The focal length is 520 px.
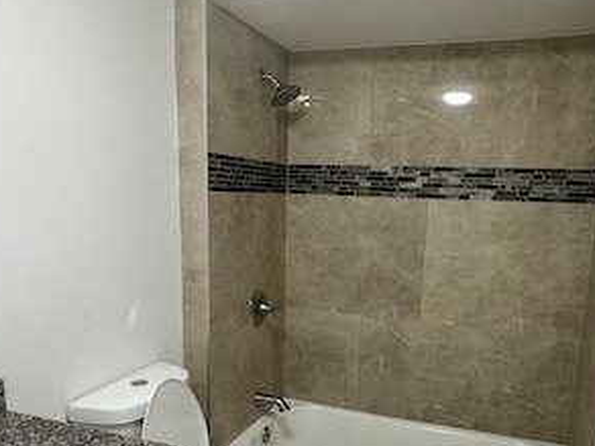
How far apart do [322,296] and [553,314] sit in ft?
3.58

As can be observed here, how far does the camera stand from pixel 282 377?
272cm

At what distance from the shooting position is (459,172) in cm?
239

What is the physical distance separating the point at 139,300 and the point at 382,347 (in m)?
1.25

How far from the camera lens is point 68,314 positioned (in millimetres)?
1560

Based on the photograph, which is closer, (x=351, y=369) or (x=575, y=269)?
(x=575, y=269)

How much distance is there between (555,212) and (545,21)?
0.75 meters

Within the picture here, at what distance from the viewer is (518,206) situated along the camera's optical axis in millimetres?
2288

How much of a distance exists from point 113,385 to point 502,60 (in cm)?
201

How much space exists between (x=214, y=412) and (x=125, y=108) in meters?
1.19

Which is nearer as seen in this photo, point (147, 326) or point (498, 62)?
point (147, 326)

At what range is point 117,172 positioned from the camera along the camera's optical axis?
1.75 meters

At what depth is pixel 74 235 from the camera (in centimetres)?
159

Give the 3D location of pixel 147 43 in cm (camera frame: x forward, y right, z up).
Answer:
(190, -49, 58)

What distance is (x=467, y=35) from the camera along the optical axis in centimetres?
226

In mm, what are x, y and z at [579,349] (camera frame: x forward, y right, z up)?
(2157, 1240, -559)

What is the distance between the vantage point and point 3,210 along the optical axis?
4.51ft

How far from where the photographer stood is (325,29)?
2283 millimetres

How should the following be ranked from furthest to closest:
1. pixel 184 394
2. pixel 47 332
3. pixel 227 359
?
pixel 227 359 → pixel 184 394 → pixel 47 332

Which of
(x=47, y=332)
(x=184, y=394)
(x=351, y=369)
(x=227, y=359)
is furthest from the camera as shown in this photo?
(x=351, y=369)

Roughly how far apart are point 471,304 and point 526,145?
0.74 meters

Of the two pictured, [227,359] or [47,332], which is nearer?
[47,332]

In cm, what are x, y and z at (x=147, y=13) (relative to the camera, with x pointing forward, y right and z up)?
(190, -49, 68)
